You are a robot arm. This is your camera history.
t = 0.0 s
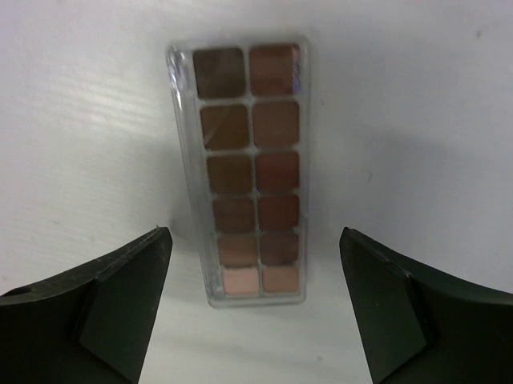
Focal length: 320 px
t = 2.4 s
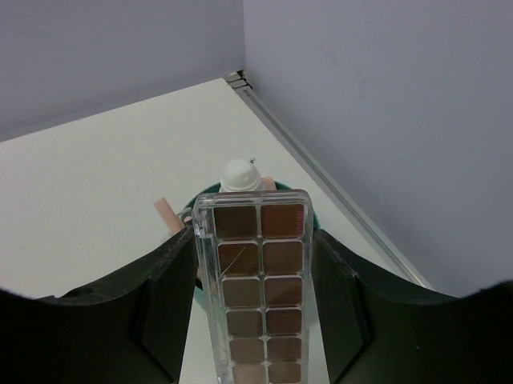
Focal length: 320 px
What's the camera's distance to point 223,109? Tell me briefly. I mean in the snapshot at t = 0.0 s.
0.123 m or so.
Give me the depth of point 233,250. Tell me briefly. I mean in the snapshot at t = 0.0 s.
Its depth is about 0.154 m.
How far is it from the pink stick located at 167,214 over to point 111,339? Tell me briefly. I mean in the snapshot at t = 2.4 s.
0.244 m or so.
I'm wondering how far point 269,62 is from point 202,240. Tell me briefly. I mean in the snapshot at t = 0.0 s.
Around 0.087 m, point to point.
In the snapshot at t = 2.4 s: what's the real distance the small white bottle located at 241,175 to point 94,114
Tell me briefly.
Best guess: 0.478 m.
